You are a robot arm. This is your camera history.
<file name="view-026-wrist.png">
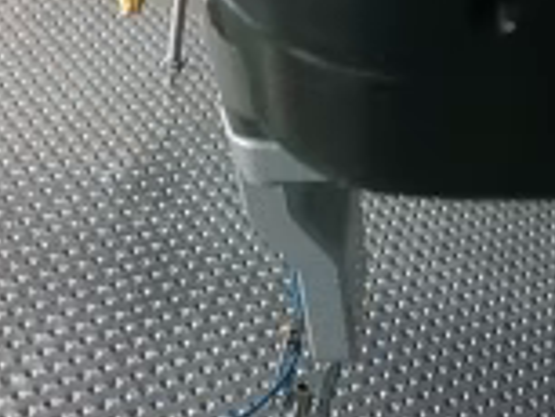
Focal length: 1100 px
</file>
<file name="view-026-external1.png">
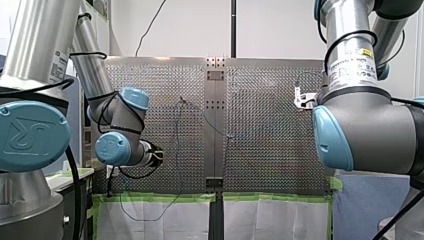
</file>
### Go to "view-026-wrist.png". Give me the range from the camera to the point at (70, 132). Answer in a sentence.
Its depth is about 37.4 in.

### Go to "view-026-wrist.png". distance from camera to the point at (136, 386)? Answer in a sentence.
Its depth is about 29.2 in.

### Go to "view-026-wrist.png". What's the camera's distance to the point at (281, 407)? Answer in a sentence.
It's about 29.1 in away.

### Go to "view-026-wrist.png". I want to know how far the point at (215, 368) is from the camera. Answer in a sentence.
The camera is 30.1 in from the point at (215, 368).

